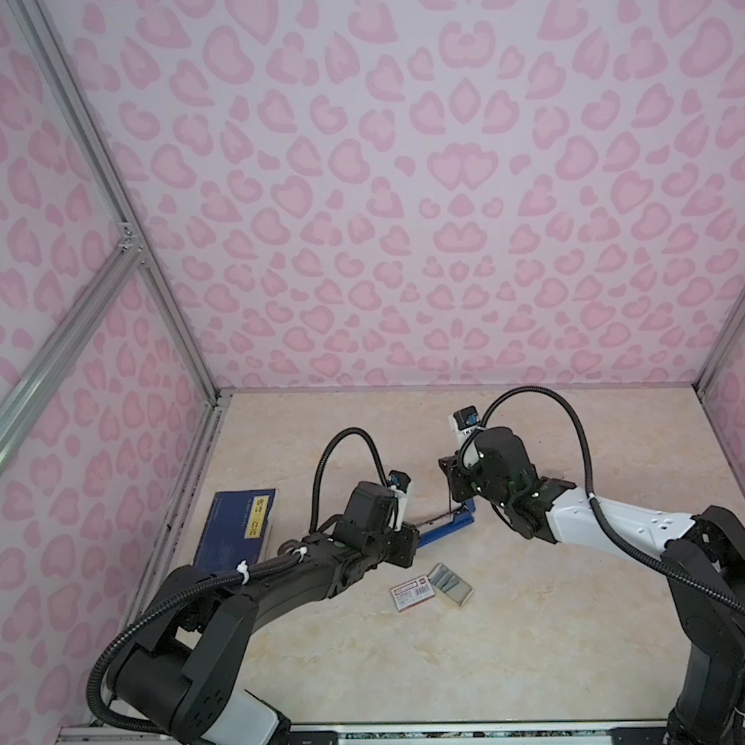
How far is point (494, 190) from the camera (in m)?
0.913
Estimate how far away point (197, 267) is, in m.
1.006
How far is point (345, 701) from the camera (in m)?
0.805
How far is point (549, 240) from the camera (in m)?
0.991
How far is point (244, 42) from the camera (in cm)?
75.0
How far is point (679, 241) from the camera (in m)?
0.985
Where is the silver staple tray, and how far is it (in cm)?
(441, 575), 92.7 cm
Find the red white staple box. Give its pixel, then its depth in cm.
(407, 595), 89.9 cm
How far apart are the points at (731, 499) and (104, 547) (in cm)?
118.1
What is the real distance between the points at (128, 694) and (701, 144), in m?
1.089
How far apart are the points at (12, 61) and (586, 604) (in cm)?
116.9
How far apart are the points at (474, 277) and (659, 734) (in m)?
0.850
